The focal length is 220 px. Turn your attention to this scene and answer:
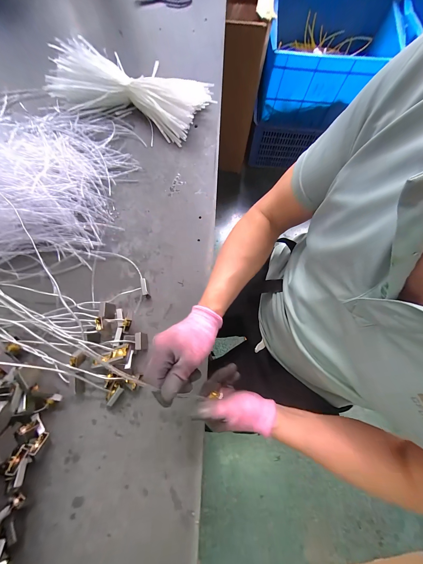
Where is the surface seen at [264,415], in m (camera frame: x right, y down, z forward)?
(0.077, 0.193, 0.314)

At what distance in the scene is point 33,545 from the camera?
360mm

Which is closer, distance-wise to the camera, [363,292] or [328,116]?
[363,292]

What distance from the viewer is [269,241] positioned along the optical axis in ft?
1.18

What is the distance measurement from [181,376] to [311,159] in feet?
1.03

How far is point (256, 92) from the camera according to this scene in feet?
3.61

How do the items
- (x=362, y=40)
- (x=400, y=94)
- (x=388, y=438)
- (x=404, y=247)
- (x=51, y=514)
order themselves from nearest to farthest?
(x=404, y=247) → (x=400, y=94) → (x=388, y=438) → (x=51, y=514) → (x=362, y=40)

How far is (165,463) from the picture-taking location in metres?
0.40

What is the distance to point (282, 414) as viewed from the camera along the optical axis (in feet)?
1.06

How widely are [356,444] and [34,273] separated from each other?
2.198 feet

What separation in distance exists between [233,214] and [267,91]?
23.85 inches

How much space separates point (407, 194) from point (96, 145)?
0.67m

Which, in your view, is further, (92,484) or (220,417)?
(92,484)

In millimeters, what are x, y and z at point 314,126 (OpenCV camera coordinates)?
(555, -839, 1168)

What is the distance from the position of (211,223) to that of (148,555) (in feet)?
2.07

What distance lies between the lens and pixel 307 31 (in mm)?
1039

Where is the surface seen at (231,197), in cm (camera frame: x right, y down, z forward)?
(12.7, -54.2, 139.4)

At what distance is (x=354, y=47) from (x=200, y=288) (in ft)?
4.91

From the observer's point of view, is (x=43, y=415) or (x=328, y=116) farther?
(x=328, y=116)

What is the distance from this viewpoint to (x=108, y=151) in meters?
0.56

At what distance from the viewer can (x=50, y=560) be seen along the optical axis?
358mm

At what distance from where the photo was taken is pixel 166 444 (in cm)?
40.7

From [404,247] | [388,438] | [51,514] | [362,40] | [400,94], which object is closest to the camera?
[404,247]
